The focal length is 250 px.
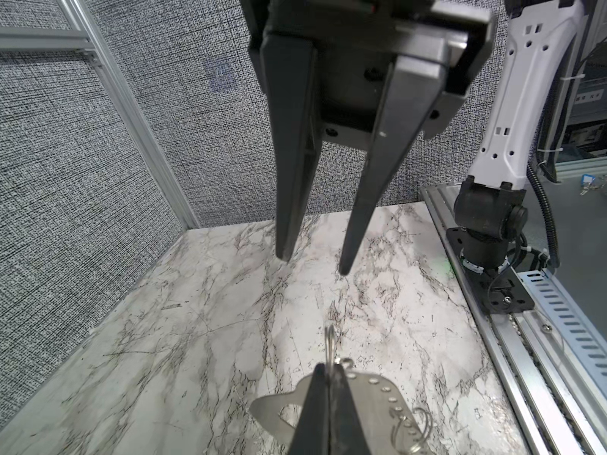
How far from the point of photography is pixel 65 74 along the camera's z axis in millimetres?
596

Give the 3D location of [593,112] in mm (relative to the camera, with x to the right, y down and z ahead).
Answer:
(1751, -657, 1393)

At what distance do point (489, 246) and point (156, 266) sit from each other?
73.9 cm

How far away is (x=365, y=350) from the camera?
1.168 feet

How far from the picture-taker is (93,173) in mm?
633

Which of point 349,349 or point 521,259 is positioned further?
point 521,259

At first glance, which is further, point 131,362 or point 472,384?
point 131,362

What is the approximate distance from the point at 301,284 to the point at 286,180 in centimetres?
41.4

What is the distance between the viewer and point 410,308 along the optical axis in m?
0.391

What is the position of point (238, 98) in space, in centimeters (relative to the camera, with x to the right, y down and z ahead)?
(-15.7, -30.0, 65.6)

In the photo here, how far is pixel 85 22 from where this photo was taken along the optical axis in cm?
62.0

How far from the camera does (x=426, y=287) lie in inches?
16.39

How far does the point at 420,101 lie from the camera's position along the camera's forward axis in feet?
0.294

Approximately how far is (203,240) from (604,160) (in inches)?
42.10

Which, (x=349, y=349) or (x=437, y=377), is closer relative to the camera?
(x=437, y=377)

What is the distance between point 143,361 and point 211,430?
19.5cm

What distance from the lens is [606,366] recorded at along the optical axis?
258 millimetres
